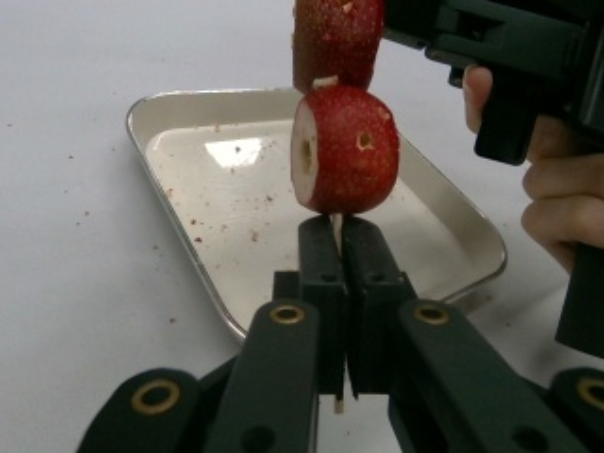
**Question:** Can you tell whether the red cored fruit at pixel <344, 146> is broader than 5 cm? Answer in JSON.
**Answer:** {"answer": false}

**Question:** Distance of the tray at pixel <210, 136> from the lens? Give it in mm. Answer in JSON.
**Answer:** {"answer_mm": 214}

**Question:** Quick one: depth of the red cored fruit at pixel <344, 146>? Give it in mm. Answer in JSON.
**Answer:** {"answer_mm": 90}

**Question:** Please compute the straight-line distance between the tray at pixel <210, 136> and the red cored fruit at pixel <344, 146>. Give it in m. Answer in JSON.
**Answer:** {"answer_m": 0.139}

